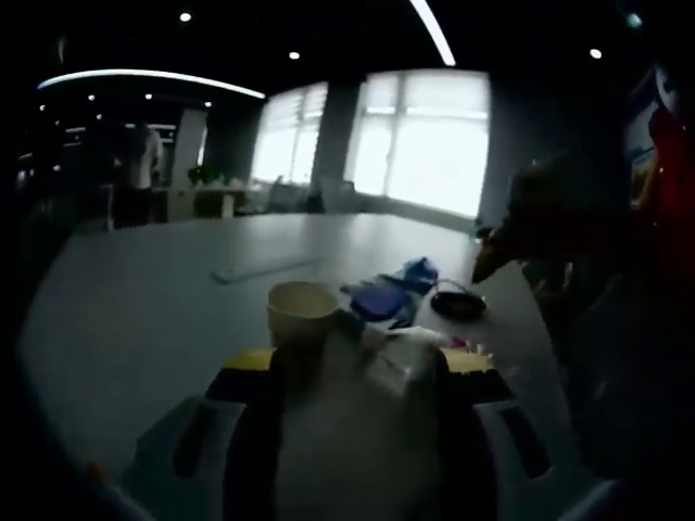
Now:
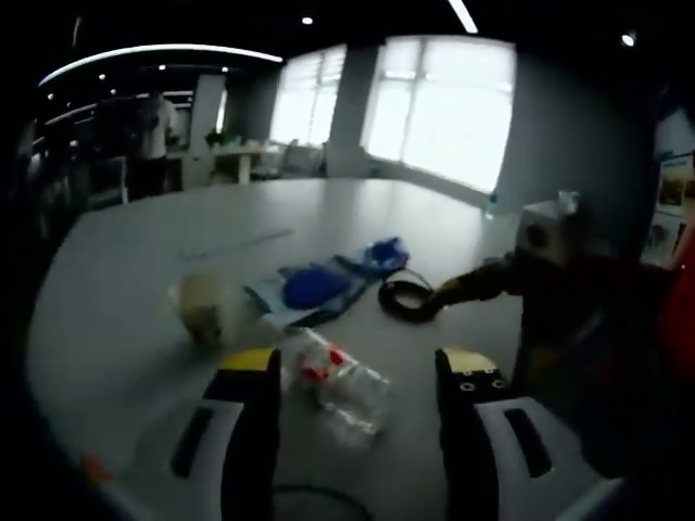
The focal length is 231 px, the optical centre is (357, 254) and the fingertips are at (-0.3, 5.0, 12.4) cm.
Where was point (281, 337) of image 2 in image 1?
[384, 341]
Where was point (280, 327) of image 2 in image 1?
[384, 333]
